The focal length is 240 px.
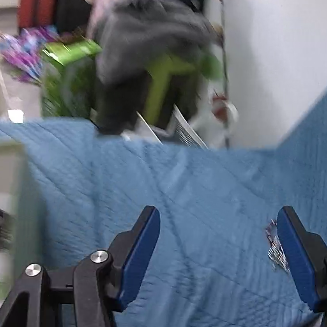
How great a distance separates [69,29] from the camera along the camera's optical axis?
1176 mm

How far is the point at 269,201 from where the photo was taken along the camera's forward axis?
0.41 m

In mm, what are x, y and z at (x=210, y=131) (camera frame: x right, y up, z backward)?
(146, 98, -732)

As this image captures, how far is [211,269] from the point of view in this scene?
0.30 meters

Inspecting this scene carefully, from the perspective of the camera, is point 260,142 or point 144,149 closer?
point 144,149

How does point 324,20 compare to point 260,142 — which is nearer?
point 324,20

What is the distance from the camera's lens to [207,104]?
756 mm

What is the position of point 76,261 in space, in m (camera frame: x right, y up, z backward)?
(-0.110, -0.115, -0.259)

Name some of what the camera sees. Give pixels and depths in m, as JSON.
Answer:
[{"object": "white wall", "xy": [319, 9], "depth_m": 0.398}, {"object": "blue quilt", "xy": [206, 188], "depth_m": 0.389}, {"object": "green box", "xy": [69, 75], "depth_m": 0.671}]

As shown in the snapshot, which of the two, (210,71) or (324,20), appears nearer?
(324,20)

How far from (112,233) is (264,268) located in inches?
8.88

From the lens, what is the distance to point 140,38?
551 millimetres

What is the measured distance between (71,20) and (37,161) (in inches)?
46.49

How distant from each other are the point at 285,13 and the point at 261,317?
2.313ft

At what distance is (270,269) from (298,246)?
0.29 meters

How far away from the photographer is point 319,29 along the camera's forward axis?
40.9cm

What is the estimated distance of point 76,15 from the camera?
3.618 feet

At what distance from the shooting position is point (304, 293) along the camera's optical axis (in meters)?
0.07
